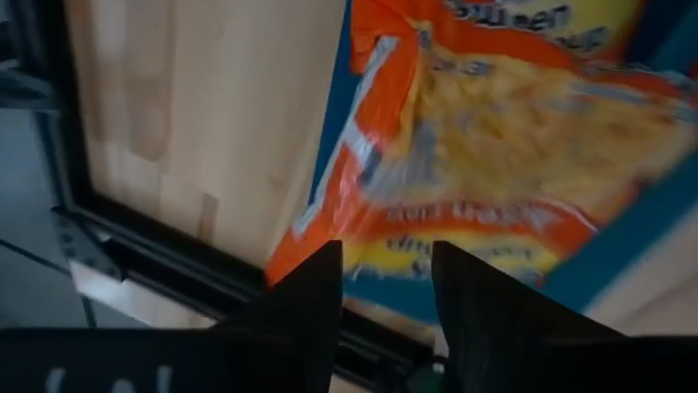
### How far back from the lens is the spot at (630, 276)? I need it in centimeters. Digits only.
20.4

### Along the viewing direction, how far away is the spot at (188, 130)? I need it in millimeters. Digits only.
224

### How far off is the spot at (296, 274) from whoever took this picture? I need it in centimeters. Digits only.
8.3

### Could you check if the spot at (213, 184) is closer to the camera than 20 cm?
No.

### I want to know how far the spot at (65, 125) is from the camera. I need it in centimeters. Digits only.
23.5

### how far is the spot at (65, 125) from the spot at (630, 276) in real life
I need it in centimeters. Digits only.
34.6

